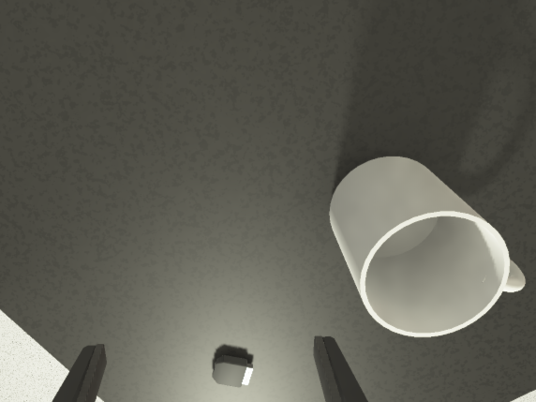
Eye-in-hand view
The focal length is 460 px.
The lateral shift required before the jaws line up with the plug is 1.2 centimetres to the right.
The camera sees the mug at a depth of 36.0 centimetres.
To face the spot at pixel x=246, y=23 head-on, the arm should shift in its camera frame up.
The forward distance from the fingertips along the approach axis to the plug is 21.0 centimetres.
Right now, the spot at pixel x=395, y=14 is 26.4 centimetres from the gripper tips.
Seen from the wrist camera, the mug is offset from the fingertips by 16.1 centimetres to the right.
